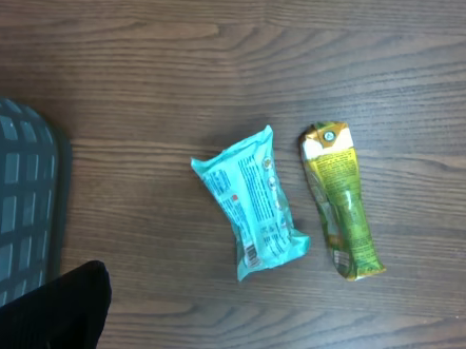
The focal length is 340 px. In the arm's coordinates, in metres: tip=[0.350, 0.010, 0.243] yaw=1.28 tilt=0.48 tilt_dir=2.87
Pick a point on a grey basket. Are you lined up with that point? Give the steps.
Grey basket: pixel (5, 150)
Going straight down, the gripper lands at: (283, 202)
Error right in the picture ≈ -0.198 m
Error up in the picture ≈ 0.042 m
Picture right, in the arm's axes = (cos(yaw), sin(yaw)) = (cos(1.28), sin(1.28)) = (0.287, 0.958)
Picture up, in the arm's axes = (-sin(yaw), cos(yaw)) = (-0.958, 0.287)
Move = error right * picture right + error up * picture up = -0.198 * (0.287, 0.958) + 0.042 * (-0.958, 0.287) = (-0.097, -0.178) m
New position = tip + move = (0.350, 0.010) + (-0.097, -0.178) = (0.253, -0.168) m
Distance to move = sqrt((-0.097)^2 + (-0.178)^2) = 0.203 m
Lined up (within 0.02 m)? 0.203 >= 0.02, so no
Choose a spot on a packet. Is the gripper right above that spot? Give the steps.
Packet: pixel (237, 175)
Going straight down, the gripper lands at: (283, 202)
Error right in the picture ≈ -0.043 m
Error up in the picture ≈ 0.025 m
Picture right, in the arm's axes = (cos(yaw), sin(yaw)) = (cos(1.28), sin(1.28)) = (0.287, 0.958)
Picture up, in the arm's axes = (-sin(yaw), cos(yaw)) = (-0.958, 0.287)
Move = error right * picture right + error up * picture up = -0.043 * (0.287, 0.958) + 0.025 * (-0.958, 0.287) = (-0.036, -0.034) m
New position = tip + move = (0.350, 0.010) + (-0.036, -0.034) = (0.314, -0.024) m
Distance to move = sqrt((-0.036)^2 + (-0.034)^2) = 0.050 m
Lined up (within 0.02 m)? 0.050 >= 0.02, so no
